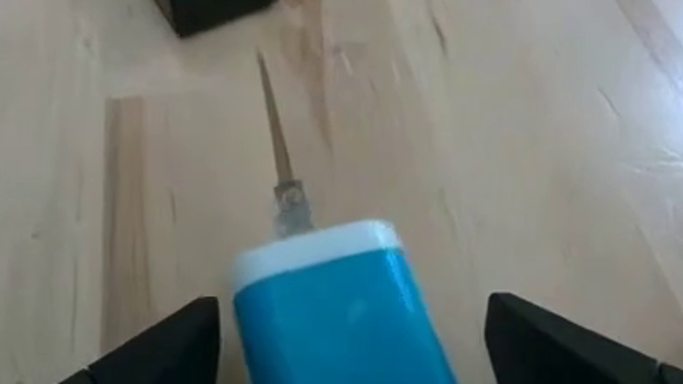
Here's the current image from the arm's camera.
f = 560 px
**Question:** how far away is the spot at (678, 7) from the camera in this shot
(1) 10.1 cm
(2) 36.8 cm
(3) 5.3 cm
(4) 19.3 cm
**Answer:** 4

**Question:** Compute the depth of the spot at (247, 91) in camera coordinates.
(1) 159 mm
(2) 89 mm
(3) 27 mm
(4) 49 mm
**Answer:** 1

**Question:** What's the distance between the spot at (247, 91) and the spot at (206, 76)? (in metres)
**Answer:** 0.013 m.

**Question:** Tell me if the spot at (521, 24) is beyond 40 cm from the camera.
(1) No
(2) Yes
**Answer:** 1

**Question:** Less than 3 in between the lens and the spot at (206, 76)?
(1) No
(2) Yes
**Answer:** 1

